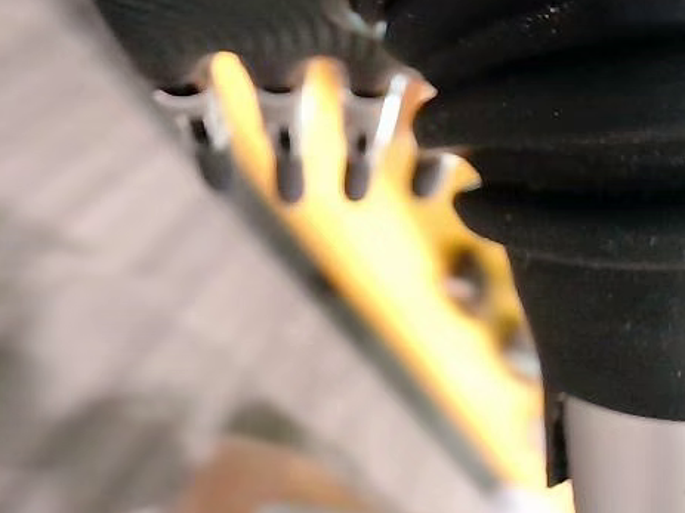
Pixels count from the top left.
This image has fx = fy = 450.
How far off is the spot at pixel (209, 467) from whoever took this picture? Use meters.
0.595 meters

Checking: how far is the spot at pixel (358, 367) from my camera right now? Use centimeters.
88.0 centimeters

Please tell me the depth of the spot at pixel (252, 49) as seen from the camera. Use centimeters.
9.1 centimeters

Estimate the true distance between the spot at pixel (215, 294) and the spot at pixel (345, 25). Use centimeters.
62.4 centimeters

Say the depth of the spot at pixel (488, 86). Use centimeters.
6.6 centimeters

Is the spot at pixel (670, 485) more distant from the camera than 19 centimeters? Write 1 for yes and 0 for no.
0

